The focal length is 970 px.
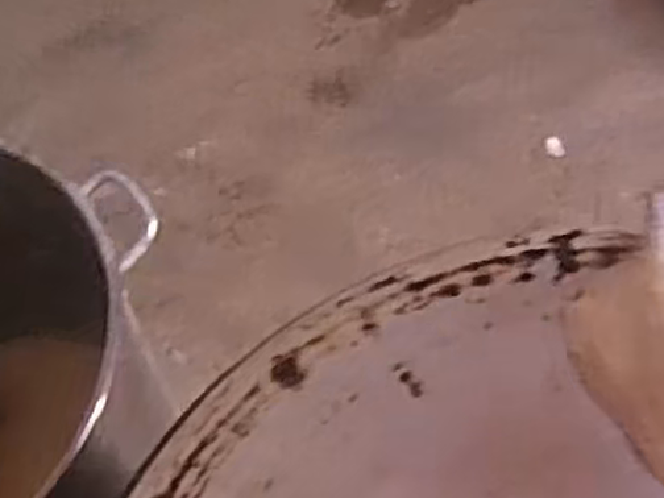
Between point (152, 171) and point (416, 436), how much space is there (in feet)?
3.553

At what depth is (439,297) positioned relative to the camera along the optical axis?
62.8cm

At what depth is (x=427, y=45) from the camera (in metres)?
1.723

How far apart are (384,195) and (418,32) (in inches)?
14.00

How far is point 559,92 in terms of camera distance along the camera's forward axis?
1605 millimetres

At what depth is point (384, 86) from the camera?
169.0 cm

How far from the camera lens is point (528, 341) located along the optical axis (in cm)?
60.0

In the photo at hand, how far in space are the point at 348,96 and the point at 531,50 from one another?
332mm

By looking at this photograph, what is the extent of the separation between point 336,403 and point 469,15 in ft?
4.226

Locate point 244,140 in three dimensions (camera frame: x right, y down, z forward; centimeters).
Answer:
(-14.5, -18.6, 163.6)

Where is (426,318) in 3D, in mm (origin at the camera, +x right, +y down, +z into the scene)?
(62, 43, 619)

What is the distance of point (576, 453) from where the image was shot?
555 mm

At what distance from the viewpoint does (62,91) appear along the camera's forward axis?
1.749 meters

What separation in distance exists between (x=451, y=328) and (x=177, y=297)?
0.919m

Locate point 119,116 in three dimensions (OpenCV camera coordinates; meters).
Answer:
(-0.366, -0.232, 1.689)

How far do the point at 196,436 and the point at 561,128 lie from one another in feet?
3.677

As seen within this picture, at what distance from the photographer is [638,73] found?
5.346ft

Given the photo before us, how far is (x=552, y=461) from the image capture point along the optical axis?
0.556m
